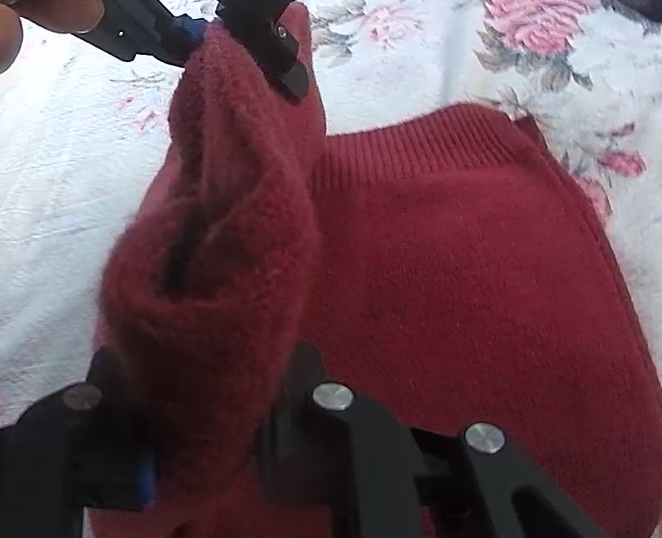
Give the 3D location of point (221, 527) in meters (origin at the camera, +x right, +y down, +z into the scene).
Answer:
(-0.045, 0.128, 0.220)

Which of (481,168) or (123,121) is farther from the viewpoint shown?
(123,121)

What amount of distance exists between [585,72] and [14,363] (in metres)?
0.51

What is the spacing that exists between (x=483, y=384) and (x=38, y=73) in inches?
28.79

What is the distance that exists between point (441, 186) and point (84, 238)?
29.2 cm

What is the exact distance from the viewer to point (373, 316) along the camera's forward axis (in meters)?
0.28

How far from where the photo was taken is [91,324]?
1.074 feet

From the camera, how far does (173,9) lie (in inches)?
26.00

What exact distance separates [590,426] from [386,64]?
38.2 centimetres

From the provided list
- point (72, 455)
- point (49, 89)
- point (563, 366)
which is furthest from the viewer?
point (49, 89)

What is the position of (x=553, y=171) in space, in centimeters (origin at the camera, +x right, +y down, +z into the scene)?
(15.6, -5.9, 32.1)

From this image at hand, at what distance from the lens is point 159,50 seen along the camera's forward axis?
0.20m

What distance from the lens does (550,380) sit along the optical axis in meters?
0.23

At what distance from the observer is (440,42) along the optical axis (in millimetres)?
470

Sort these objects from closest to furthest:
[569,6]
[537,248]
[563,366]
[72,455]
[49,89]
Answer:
[72,455], [563,366], [537,248], [569,6], [49,89]

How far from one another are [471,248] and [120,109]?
1.423 feet

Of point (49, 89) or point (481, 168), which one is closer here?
point (481, 168)

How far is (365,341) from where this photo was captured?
0.902 feet

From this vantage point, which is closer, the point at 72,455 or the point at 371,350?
the point at 72,455

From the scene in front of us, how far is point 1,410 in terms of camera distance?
11.00 inches

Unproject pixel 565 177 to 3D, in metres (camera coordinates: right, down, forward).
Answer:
(0.163, -0.054, 0.314)

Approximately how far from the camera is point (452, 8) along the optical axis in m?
0.50
